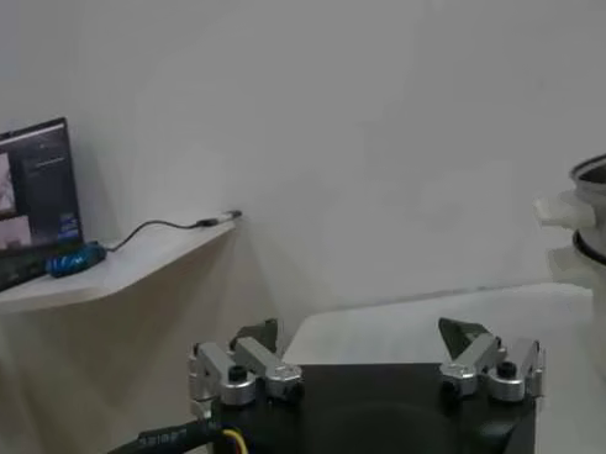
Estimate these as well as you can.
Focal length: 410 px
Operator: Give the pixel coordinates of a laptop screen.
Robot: (8,191)
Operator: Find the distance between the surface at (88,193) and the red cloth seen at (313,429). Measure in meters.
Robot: Not visible
